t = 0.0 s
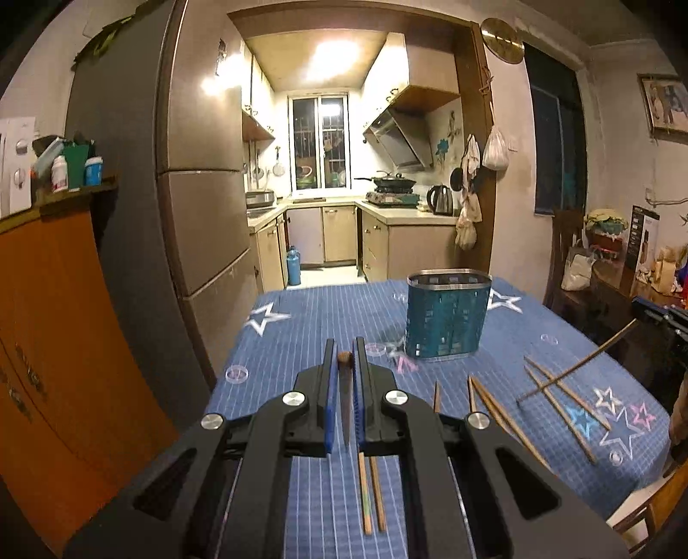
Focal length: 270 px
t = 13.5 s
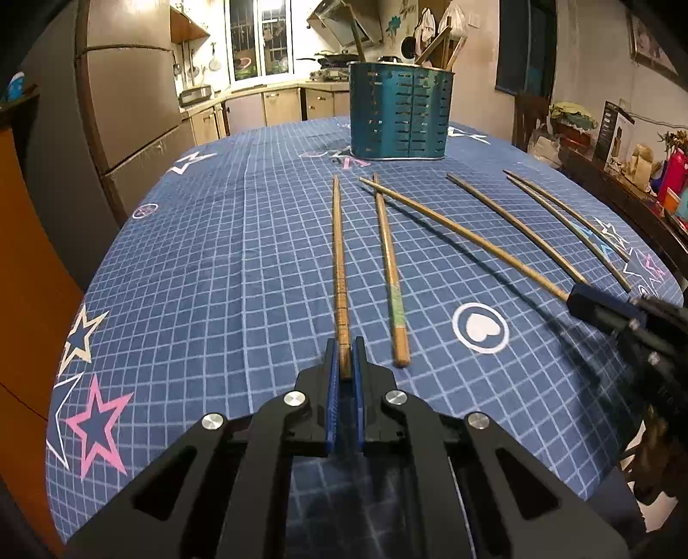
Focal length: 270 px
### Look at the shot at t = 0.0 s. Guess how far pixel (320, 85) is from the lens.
It's roughly 8.6 feet from the lens.

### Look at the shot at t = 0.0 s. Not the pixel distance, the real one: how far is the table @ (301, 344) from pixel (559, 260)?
6.1 feet or so.

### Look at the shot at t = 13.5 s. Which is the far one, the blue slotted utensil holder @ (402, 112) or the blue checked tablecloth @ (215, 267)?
The blue slotted utensil holder is more distant.

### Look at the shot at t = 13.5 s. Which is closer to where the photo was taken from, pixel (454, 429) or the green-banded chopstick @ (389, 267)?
Pixel (454, 429), I think.

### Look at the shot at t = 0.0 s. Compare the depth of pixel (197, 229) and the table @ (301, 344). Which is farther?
Pixel (197, 229), I'd say.

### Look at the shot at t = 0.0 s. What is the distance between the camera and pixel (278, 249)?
Maybe 7.3 feet.

